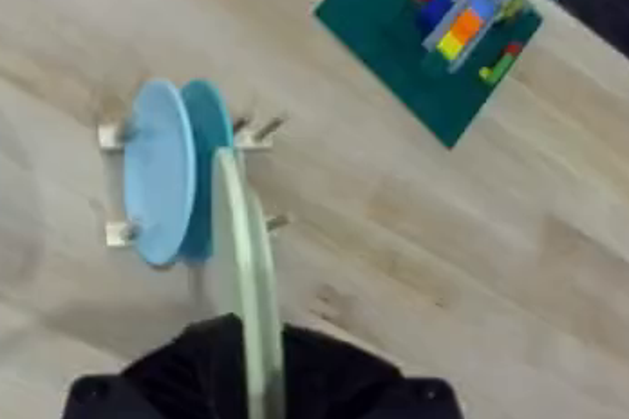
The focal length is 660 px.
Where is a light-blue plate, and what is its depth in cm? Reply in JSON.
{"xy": [161, 145], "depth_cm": 39.7}
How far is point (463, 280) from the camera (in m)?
0.56
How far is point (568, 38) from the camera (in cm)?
60.5
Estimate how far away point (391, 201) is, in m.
0.54
